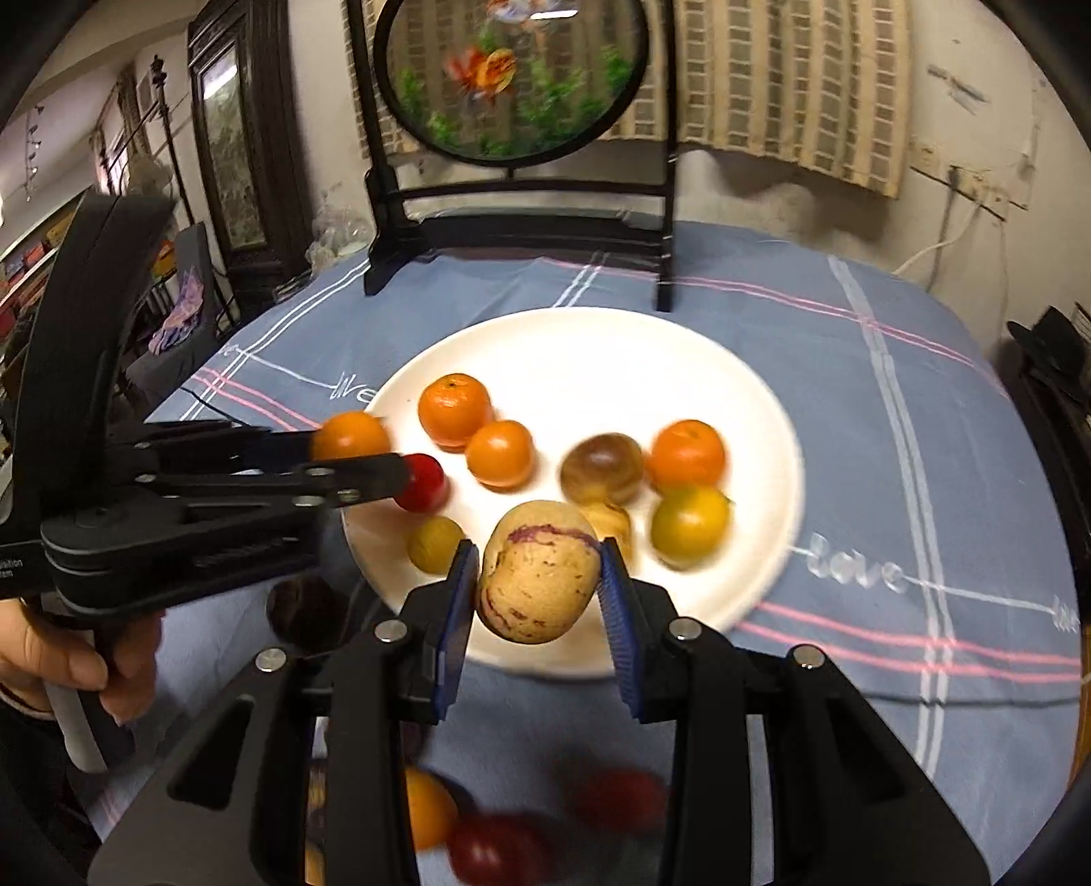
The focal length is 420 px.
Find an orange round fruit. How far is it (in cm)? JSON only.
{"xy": [452, 407], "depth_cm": 23.4}
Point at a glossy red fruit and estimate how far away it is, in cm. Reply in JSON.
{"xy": [426, 493], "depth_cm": 21.1}
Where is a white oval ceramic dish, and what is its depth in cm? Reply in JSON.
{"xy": [573, 373], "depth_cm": 29.2}
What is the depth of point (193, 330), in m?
1.348
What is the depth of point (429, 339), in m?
0.347
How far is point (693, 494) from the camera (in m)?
0.177
